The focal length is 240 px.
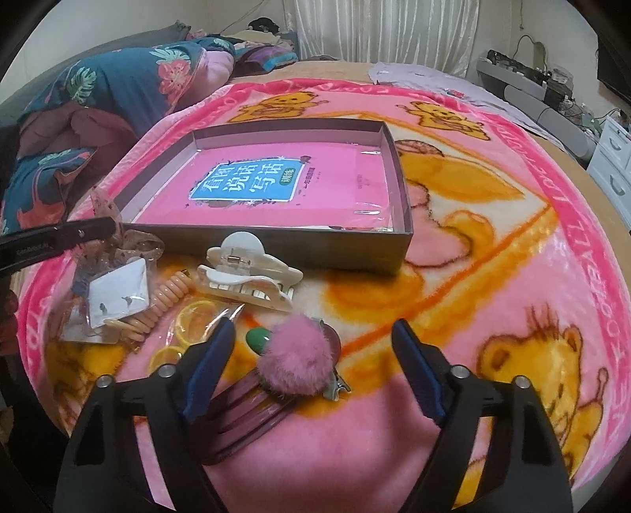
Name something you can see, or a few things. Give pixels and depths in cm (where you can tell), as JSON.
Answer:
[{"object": "dark purple hair clip", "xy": [245, 418], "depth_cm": 10.0}, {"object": "white earring card", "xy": [118, 292], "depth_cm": 13.1}, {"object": "folded quilt", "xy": [98, 91]}, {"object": "orange coil hair tie", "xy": [165, 299]}, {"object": "pink pom-pom clip", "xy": [299, 359], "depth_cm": 9.4}]

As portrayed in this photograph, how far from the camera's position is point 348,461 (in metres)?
0.09

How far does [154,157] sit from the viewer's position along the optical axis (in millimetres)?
368

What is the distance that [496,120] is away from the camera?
0.45 meters

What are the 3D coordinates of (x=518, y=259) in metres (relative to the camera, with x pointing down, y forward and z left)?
(0.000, 0.170, -0.198)

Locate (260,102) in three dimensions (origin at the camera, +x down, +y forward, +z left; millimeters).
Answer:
(-388, 499, 131)

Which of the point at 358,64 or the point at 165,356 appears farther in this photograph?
the point at 358,64

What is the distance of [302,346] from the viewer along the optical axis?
0.10 m

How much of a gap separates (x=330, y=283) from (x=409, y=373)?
9.0 cm

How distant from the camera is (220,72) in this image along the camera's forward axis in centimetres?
66.4

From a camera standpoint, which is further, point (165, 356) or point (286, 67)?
point (286, 67)

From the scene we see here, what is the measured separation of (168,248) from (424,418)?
23.0 cm

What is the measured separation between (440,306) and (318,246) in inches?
3.77

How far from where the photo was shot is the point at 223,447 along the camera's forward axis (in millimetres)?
83

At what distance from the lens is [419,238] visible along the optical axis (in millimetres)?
194

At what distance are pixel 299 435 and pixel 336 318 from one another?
0.249ft

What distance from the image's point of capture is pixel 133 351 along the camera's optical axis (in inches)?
5.14

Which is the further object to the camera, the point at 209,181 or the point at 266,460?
the point at 209,181
